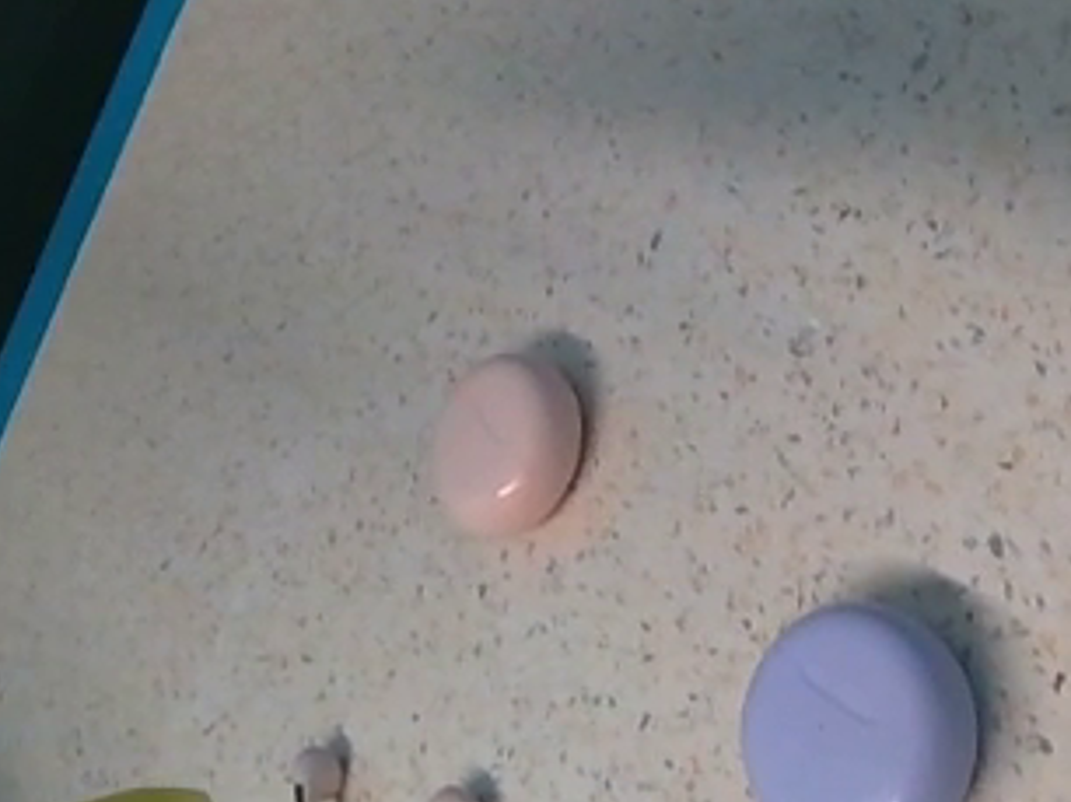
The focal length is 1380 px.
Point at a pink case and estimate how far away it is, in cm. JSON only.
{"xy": [505, 450], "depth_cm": 35.3}
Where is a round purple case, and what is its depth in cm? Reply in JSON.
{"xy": [862, 726], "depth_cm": 25.4}
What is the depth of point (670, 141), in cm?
37.6
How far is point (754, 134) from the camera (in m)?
0.35
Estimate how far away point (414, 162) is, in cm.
46.6
